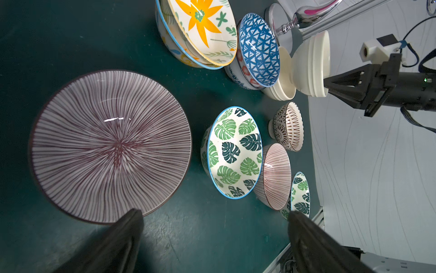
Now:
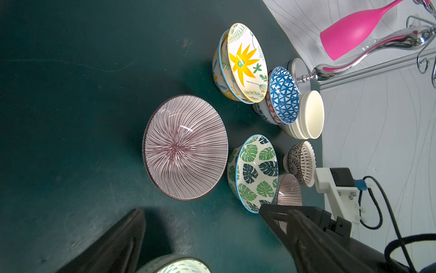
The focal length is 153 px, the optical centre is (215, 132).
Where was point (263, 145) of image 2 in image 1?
[241, 117]
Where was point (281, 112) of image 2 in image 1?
[259, 73]
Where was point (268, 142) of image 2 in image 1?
[246, 113]
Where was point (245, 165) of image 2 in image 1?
[224, 144]
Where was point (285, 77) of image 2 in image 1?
[259, 27]
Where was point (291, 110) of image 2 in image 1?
[271, 69]
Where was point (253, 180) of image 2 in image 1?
[236, 158]
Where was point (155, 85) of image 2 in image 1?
[69, 63]
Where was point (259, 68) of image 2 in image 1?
[224, 18]
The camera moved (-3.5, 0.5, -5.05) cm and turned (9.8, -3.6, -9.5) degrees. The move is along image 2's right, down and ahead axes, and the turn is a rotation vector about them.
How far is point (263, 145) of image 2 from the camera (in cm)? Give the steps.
In image 1: (241, 117)
Lens distortion: small
Corrected for the turn = (241, 117) rotated by (-9.8, 3.6, 9.5) degrees = (251, 148)
Shift in x = 251 - 263 = -12 px
Pixels from centre = 251 - 215 = 36 px
Depth = (focal length * move right - pixels from centre * move ahead) / shift = (153 * (-3.5) - 36 * (-5.05)) / (-12) = (-535.5 - (-181.8)) / (-12) = -353.7 / (-12) = 29.5 cm
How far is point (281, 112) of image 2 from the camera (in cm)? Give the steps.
In image 1: (259, 73)
Lens distortion: small
Corrected for the turn = (259, 73) rotated by (-9.8, 3.6, 9.5) degrees = (274, 109)
Shift in x = 274 - 281 = -7 px, too small to triangulate
Depth ~ 36.5 cm
